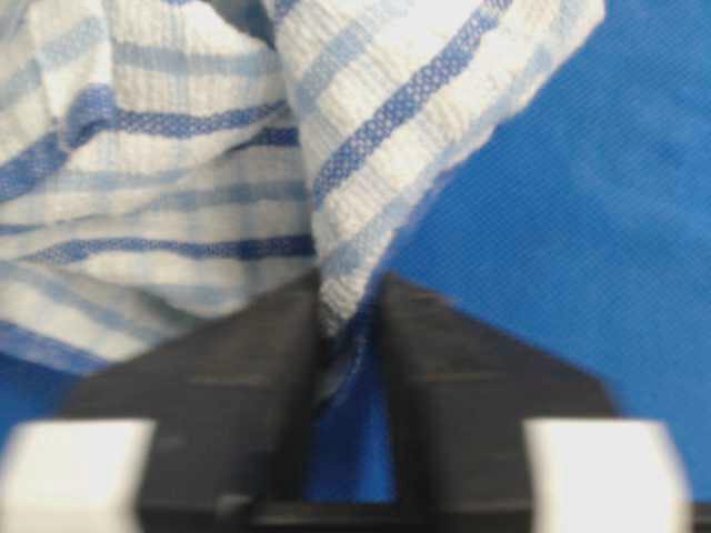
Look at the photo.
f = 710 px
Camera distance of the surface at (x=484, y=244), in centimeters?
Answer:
about 15.1 cm
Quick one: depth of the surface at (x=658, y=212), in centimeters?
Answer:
about 15.3 cm
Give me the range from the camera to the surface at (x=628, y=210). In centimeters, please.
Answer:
about 15.3 cm
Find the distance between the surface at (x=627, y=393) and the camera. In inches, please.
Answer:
about 5.8 in
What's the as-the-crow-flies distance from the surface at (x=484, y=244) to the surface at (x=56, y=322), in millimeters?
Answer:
about 88 mm
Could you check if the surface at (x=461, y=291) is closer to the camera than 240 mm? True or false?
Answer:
true
